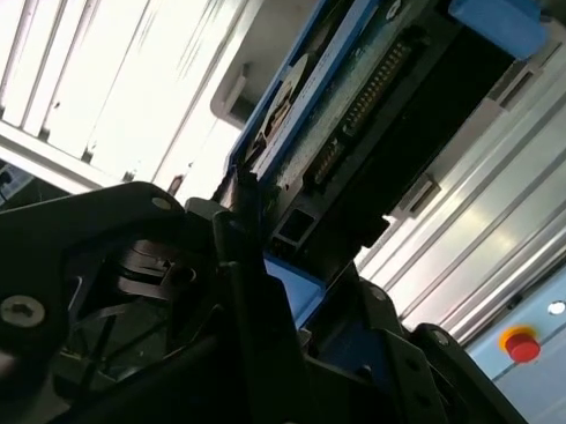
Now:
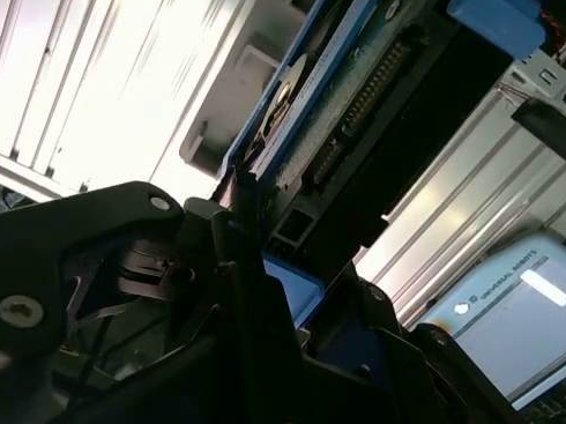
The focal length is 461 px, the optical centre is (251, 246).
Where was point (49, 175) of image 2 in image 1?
[43, 137]
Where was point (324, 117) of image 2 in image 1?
moved
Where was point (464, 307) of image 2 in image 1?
[560, 306]
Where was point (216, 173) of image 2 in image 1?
hidden
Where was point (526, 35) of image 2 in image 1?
moved
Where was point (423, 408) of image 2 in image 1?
on the gripper
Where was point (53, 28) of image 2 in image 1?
out of view
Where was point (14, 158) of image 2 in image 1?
out of view
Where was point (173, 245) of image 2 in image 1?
on the gripper
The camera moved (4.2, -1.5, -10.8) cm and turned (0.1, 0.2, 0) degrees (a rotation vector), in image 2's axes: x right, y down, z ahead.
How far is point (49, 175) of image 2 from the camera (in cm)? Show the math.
In image 1: (43, 137)
Lens distortion: small
Without the rotation = (43, 137) rotated by (-0.1, -0.2, 0) degrees = (41, 138)
Shift in y = 138 - 175 = -37 px
Pixels from centre = 138 - 246 = -108 px
Depth = (focal length × move down - pixels from centre × move ahead) / shift = (461 × (-1.5) - (-108) × (-10.8)) / (-37) = (-691.5 - 1166.4) / (-37) = -1857.9 / (-37) = 50.2 cm
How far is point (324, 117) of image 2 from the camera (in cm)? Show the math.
In image 1: it moved, so can't triangulate
Depth by eye ≈ 12.8 cm
